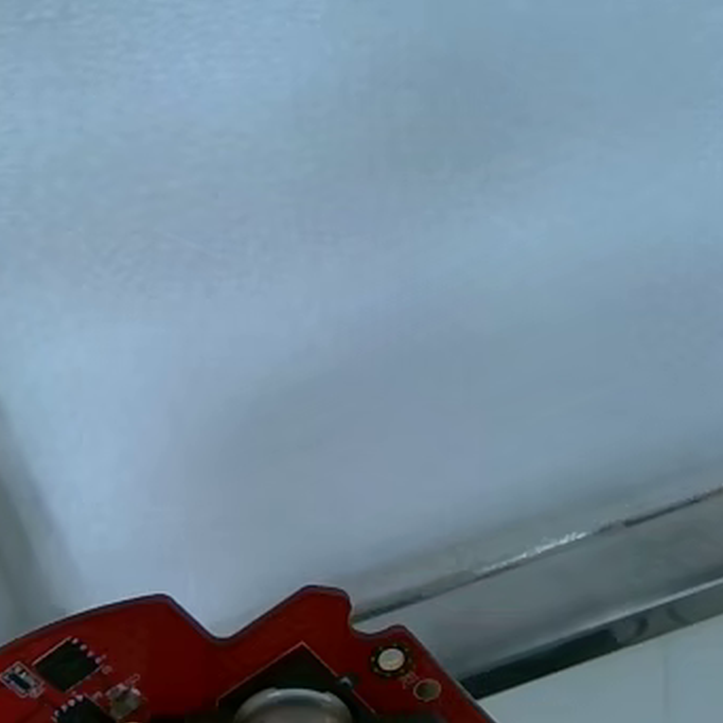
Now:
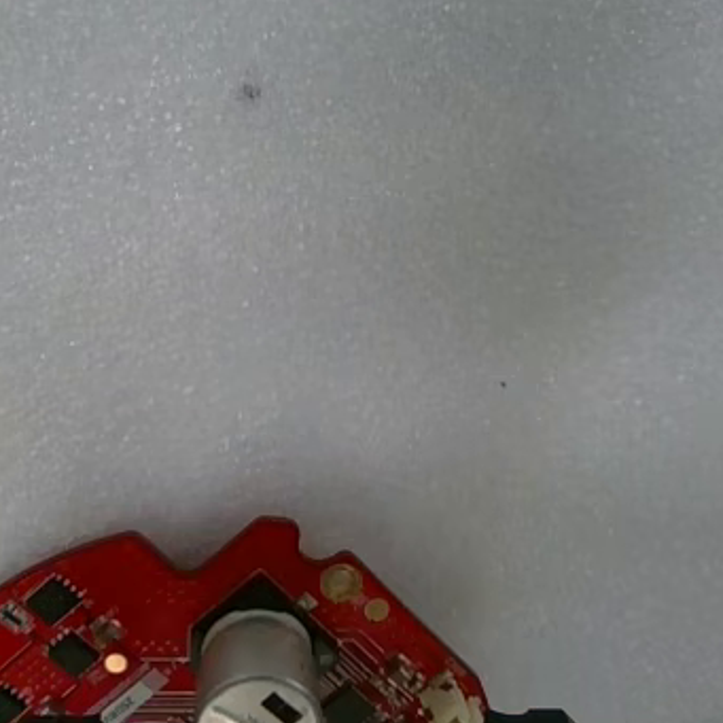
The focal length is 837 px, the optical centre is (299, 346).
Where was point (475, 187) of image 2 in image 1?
[491, 50]
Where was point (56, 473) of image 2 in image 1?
[220, 228]
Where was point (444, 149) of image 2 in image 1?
[472, 24]
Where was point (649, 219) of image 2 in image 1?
[601, 77]
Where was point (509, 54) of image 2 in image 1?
out of view
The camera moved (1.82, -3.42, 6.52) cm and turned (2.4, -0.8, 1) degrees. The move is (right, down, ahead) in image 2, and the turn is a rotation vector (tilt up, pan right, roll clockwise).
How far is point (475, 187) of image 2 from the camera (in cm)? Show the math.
Match in image 1: (491, 50)
Lens distortion: small
With the camera's turn undone = (491, 50) rotated by (-2.4, 0.8, -1) degrees = (496, 85)
Parallax in y = 85 - 187 = -102 px
Pixels from centre = 85 - 346 = -261 px
Depth = (focal length * move down - pixels from centre * move ahead) / parallax = (837 * (-3.42) - (-261) * 6.52) / (-102) = (-2862.54 - (-1701.72)) / (-102) = -1160.82 / (-102) = 11.4 cm
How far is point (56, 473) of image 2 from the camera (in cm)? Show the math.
Match in image 1: (220, 228)
Lens distortion: small
With the camera's turn undone = (220, 228) rotated by (-2.4, 0.8, -1) degrees = (230, 265)
Parallax in y = 265 - 473 = -208 px
Pixels from centre = 265 - 346 = -81 px
Depth = (focal length * move down - pixels from centre * move ahead) / parallax = (837 * (-3.42) - (-81) * 6.52) / (-208) = (-2862.54 - (-528.12)) / (-208) = -2334.42 / (-208) = 11.2 cm
